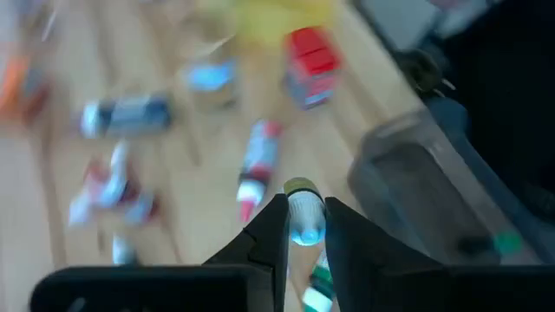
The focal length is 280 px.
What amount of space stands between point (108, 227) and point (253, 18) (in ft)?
1.102

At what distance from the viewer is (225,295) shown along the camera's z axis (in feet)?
0.119

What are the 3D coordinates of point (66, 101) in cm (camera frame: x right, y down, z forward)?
(-27.9, -7.4, 36.3)

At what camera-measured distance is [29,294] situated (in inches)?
10.81

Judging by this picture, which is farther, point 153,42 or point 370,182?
point 153,42

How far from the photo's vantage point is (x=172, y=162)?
341 millimetres

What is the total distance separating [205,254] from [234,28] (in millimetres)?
321

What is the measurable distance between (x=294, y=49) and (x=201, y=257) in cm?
25.5

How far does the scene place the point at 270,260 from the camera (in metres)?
0.061

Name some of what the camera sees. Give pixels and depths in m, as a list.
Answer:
- tiny bottle [304, 211]: 0.107 m

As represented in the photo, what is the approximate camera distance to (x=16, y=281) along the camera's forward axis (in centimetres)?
27.8

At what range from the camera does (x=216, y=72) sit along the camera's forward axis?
0.308 metres

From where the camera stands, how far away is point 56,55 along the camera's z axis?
391 mm

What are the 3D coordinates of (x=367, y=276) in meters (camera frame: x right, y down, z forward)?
(0.020, 0.027, 0.063)

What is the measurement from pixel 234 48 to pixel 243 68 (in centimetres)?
4.1

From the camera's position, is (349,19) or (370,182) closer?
(370,182)

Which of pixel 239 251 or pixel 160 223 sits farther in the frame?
pixel 160 223

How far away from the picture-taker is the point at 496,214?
0.346 m
